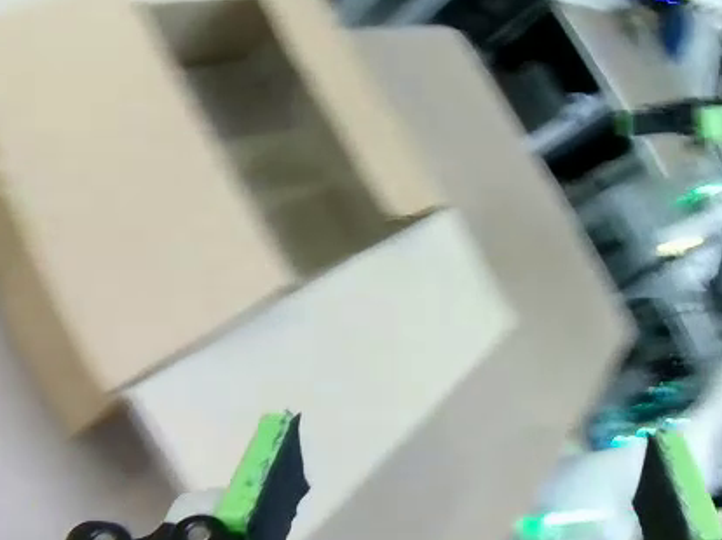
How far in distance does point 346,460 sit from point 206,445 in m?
0.096

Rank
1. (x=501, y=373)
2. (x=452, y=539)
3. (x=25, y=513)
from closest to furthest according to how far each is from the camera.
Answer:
1. (x=25, y=513)
2. (x=452, y=539)
3. (x=501, y=373)

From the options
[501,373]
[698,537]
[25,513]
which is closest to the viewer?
[698,537]

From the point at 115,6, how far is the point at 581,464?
80.3 cm

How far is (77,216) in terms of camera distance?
12.84 inches

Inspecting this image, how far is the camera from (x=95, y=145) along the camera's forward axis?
1.151 feet

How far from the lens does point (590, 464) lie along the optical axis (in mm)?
824

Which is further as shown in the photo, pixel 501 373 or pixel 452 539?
pixel 501 373

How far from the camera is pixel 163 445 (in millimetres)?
308

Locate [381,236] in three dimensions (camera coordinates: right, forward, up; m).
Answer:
(0.018, 0.585, 0.031)

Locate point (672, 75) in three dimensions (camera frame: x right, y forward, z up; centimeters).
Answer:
(119.0, 217.1, 76.4)

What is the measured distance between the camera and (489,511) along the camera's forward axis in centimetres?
59.6

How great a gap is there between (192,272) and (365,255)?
14.9cm

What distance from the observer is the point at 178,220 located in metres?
0.373

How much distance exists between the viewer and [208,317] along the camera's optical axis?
35.8 cm

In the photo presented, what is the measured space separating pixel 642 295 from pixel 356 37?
1.220 metres

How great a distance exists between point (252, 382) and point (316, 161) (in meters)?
0.300

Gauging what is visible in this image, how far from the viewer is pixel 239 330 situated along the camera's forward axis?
0.373 metres

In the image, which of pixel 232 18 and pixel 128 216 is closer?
pixel 128 216

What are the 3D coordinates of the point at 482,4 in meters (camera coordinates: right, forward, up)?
(0.521, 2.631, 1.193)

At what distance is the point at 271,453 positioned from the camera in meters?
0.132

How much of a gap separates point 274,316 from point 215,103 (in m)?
0.269
